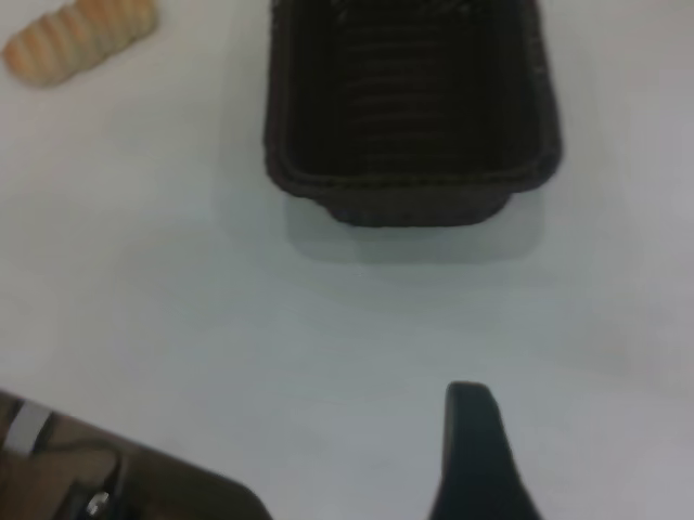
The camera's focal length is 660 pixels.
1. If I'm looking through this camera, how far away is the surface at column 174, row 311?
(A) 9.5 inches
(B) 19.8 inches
(B) 19.8 inches
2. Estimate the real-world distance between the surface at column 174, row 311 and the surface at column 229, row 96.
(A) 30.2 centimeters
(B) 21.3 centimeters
(B) 21.3 centimeters
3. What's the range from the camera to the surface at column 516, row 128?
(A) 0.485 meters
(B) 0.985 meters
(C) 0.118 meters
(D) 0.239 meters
(A) 0.485 meters
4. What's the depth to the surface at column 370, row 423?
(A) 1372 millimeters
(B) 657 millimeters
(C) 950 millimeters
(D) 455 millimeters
(D) 455 millimeters
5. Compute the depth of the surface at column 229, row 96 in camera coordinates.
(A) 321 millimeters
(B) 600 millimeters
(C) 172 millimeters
(B) 600 millimeters
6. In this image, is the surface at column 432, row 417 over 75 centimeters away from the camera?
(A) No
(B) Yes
(A) No
